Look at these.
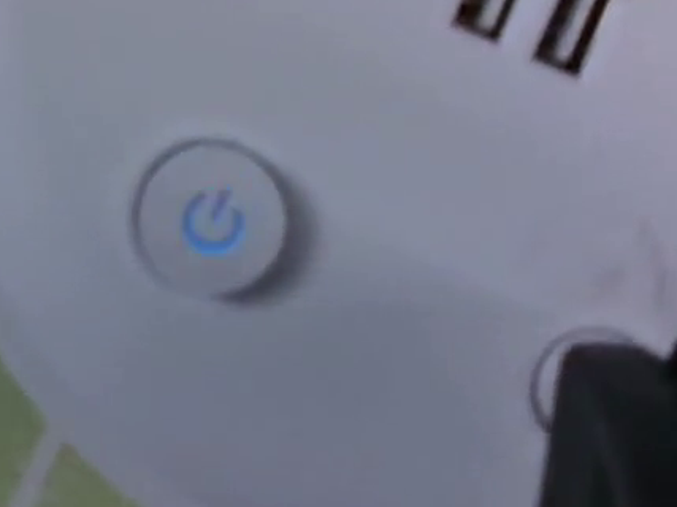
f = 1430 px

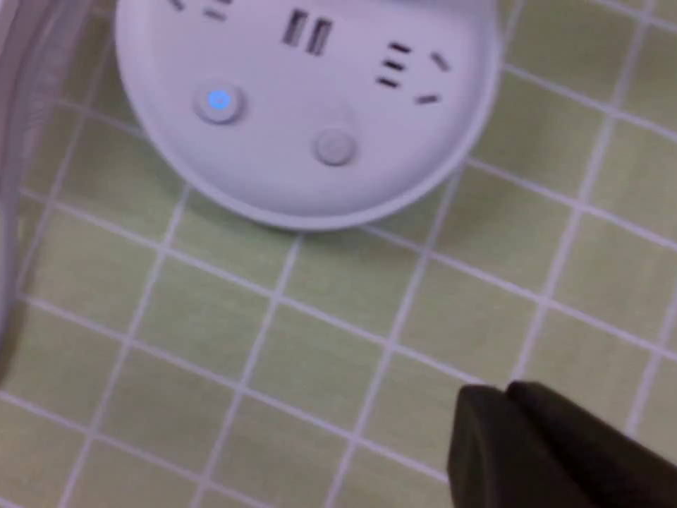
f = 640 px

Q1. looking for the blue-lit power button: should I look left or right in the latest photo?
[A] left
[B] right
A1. [A]

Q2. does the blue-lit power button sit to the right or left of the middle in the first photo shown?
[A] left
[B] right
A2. [A]

